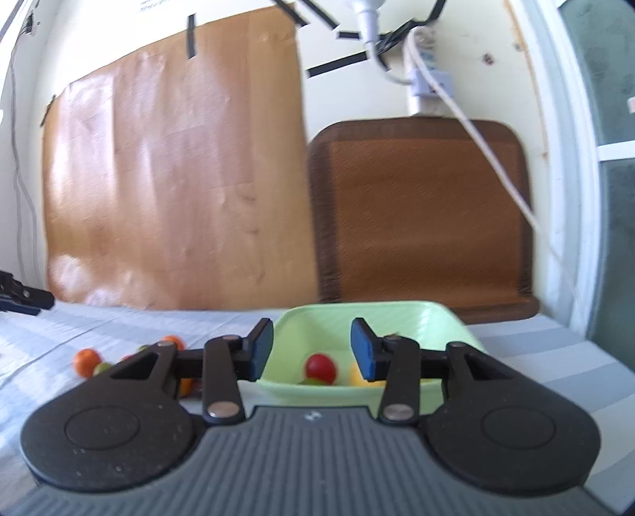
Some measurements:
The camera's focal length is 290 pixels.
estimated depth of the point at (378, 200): 43.2 centimeters.
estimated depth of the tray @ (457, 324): 23.8 centimeters.
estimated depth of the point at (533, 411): 4.5 centimeters.
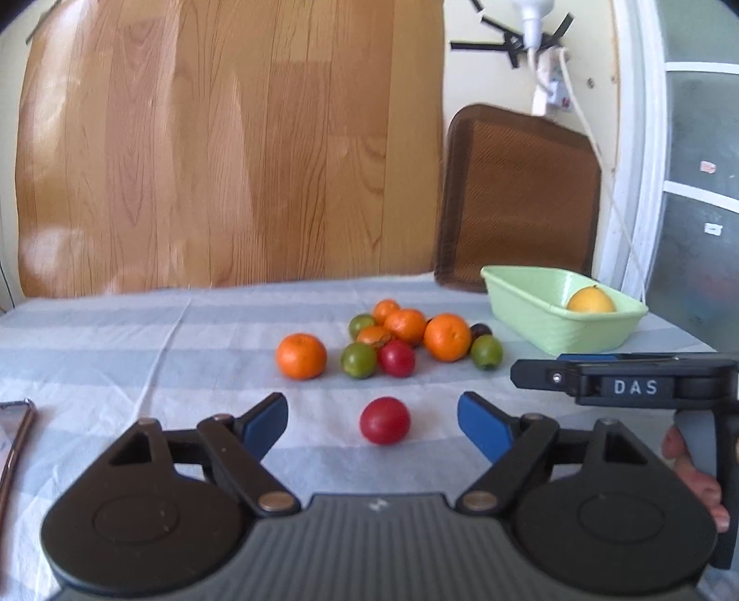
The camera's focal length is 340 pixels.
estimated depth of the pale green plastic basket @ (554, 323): 29.1 centimeters.
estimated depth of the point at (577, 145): 51.8 centimeters.
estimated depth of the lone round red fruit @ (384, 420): 19.1 centimeters.
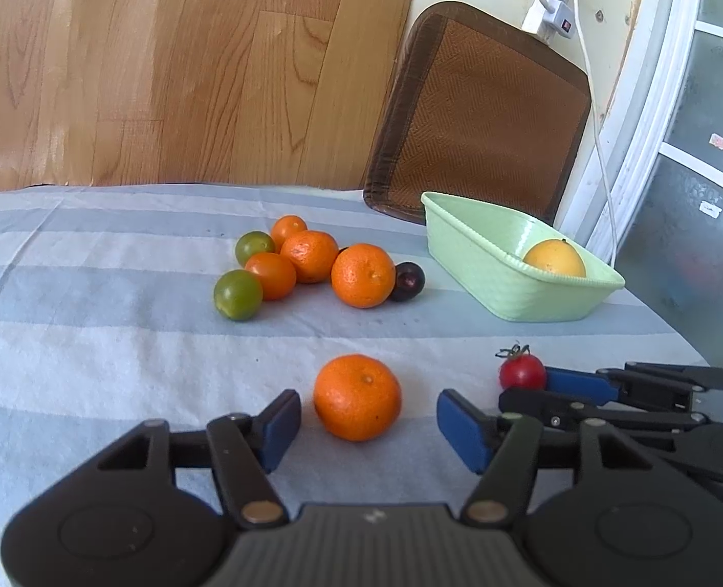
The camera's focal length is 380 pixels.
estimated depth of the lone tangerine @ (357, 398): 14.7 centimeters.
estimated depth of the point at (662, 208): 49.6 centimeters.
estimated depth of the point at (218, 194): 40.4 centimeters.
